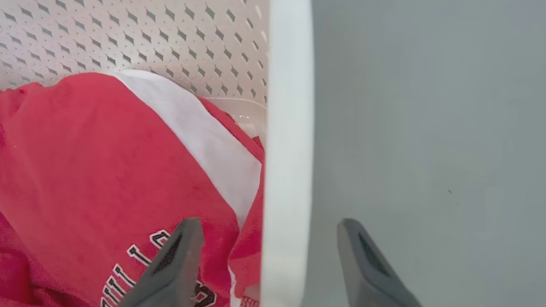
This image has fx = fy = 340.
Given the spot at (x=435, y=275) and the spot at (x=467, y=87), return the one farther from the camera.
(1) the spot at (x=467, y=87)
(2) the spot at (x=435, y=275)
1
Given the spot at (x=82, y=287) and the spot at (x=439, y=105), return the one farther from the camera.
(1) the spot at (x=82, y=287)
(2) the spot at (x=439, y=105)
2
Given the spot at (x=327, y=141) and the spot at (x=176, y=27), return the one farther from the camera.
(1) the spot at (x=327, y=141)
(2) the spot at (x=176, y=27)
1
Does the gap between the lens and the spot at (x=193, y=55) exceed 530 millimeters?
(1) Yes
(2) No
2
